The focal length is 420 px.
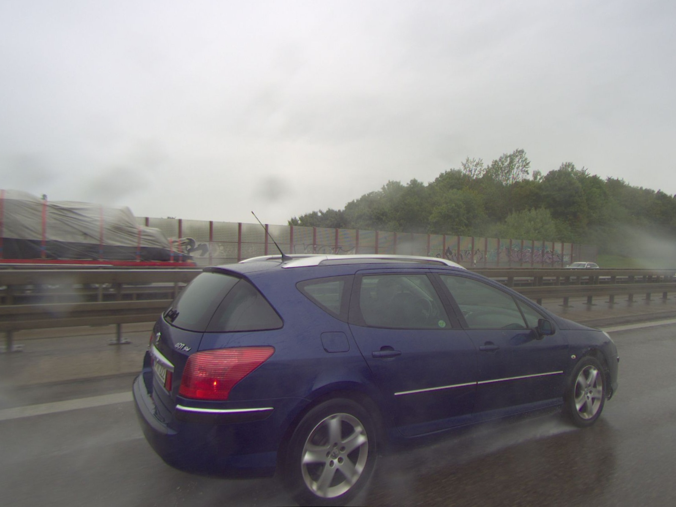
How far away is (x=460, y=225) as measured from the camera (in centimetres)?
5520

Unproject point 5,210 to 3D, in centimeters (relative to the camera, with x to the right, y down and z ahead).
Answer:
(-965, -120, 1177)

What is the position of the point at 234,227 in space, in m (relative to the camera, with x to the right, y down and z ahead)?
(-7.18, -1.76, 28.72)

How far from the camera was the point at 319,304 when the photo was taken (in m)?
2.54

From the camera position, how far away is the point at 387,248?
35962 mm

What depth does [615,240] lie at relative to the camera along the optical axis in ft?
237

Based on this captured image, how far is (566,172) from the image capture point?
68720 mm

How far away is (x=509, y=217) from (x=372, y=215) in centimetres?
2148

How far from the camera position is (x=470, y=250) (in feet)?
138

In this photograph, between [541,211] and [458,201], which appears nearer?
[458,201]

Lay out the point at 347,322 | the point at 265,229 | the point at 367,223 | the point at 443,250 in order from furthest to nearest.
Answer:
the point at 367,223
the point at 443,250
the point at 265,229
the point at 347,322

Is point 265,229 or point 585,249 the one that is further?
point 585,249

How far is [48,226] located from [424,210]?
56964 millimetres

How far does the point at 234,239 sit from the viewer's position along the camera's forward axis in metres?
28.7

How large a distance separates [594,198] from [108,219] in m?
77.8

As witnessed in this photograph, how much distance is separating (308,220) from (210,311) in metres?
65.8

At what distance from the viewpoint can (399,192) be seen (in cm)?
6826

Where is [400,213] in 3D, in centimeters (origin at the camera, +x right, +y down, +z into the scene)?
(963, -597, 6471)

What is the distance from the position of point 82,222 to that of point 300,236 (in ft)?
63.4

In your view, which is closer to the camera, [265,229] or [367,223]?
[265,229]

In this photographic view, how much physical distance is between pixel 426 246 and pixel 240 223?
701 inches

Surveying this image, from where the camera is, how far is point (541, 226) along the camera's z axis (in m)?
61.1

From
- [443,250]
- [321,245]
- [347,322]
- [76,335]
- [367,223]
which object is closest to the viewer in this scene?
[347,322]
